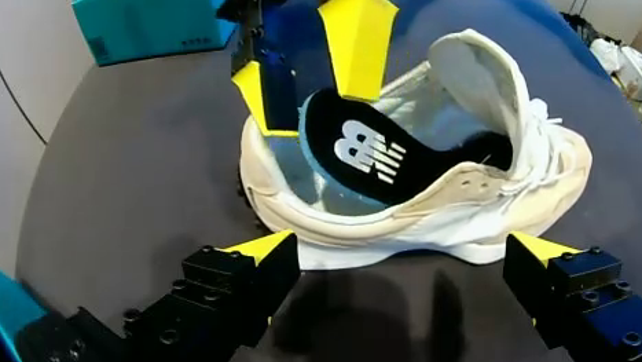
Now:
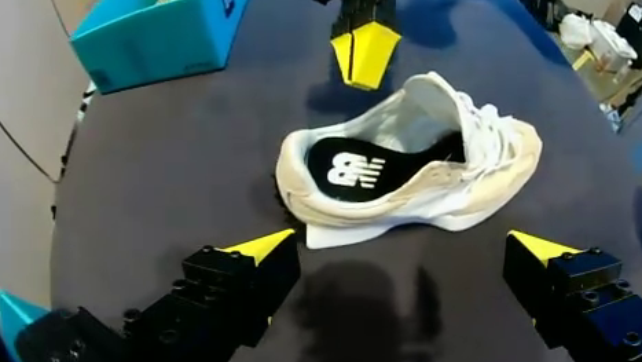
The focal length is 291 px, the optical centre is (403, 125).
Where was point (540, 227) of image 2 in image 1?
hidden
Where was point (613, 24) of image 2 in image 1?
[641, 51]
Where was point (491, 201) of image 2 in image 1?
[530, 227]
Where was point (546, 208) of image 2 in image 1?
[589, 238]
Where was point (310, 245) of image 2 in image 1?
hidden
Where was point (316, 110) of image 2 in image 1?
hidden
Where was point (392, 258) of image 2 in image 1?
[393, 293]
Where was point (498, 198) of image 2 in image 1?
[539, 224]
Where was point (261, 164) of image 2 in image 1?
hidden
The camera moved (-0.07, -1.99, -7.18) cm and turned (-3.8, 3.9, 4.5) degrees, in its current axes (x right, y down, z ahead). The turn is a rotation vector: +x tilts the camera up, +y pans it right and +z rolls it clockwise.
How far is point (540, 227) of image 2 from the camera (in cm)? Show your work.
Match in image 1: hidden, so can't triangulate
Depth by eye: about 30.6 cm
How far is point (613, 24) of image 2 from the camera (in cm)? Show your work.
Match in image 1: (641, 51)
Lens distortion: too large to triangulate
Depth by eye: about 221.7 cm
